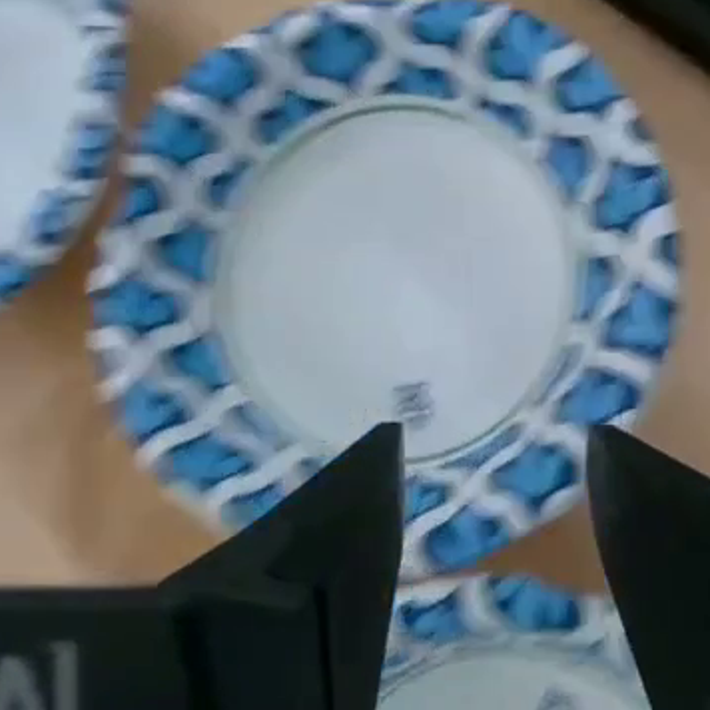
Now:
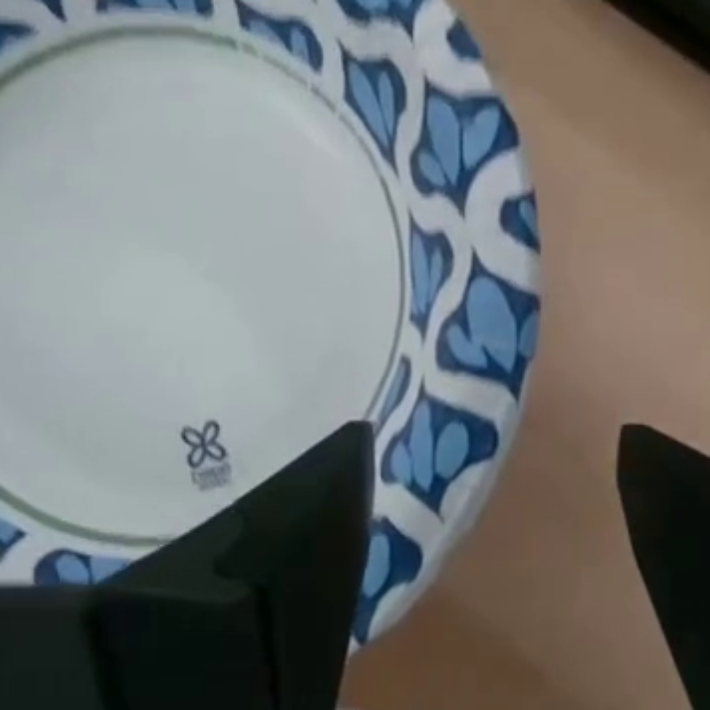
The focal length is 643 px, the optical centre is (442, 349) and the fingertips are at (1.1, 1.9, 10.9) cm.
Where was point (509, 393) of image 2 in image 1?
[652, 367]
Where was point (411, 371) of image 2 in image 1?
[576, 352]
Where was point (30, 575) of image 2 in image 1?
[290, 470]
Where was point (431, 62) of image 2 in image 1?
[615, 142]
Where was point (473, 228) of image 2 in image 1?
[632, 254]
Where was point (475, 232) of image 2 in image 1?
[633, 257]
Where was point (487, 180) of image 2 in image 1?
[647, 223]
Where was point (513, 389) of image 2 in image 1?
[655, 365]
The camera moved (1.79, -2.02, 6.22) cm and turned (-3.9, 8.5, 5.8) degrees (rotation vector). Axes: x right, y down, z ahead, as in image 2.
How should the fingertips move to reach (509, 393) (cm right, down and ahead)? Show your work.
In image 1: (652, 367)
Lens distortion: small
Corrected for the turn = (652, 367) rotated by (3.9, -8.5, -5.8) degrees = (549, 307)
Shift in y = 307 - 393 = -86 px
Pixels from centre = 307 - 349 = -42 px
Depth = (focal length * move down - pixels from centre * move ahead) / shift = (643 * (-2.02) - (-42) * 6.22) / (-86) = (-1298.86 - (-261.24)) / (-86) = -1037.62 / (-86) = 12.1 cm
Right of the camera = (x - centre x) * depth / focal length = (509 - 442) * 12.1 / 643 = 1.3 cm
Down from the camera = (y - centre y) * depth / focal length = (393 - 349) * 12.1 / 643 = 0.8 cm
From the fingertips = (right, down, depth) - fingertips = (1.3, 0.8, 12.1) - (1.1, 1.9, 10.9) = (0.2, -1.1, 1.2) cm
Would closing now pinch that exact spot? maybe
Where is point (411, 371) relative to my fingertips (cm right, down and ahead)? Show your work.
In image 1: (576, 352)
Lens distortion: small
Corrected for the turn = (576, 352) rotated by (3.9, -8.5, -5.8) degrees = (477, 300)
Shift in y = 300 - 371 = -71 px
Pixels from centre = 300 - 349 = -49 px
Depth = (focal length * move down - pixels from centre * move ahead) / shift = (643 * (-2.02) - (-49) * 6.22) / (-71) = (-1298.86 - (-304.78)) / (-71) = -994.08 / (-71) = 14.0 cm
Right of the camera = (x - centre x) * depth / focal length = (411 - 442) * 14.0 / 643 = -0.7 cm
Down from the camera = (y - centre y) * depth / focal length = (371 - 349) * 14.0 / 643 = 0.5 cm
From the fingertips = (right, down, depth) - fingertips = (-0.7, 0.5, 14.0) - (1.1, 1.9, 10.9) = (-1.8, -1.4, 3.1) cm
Would closing now pinch that exact spot? no
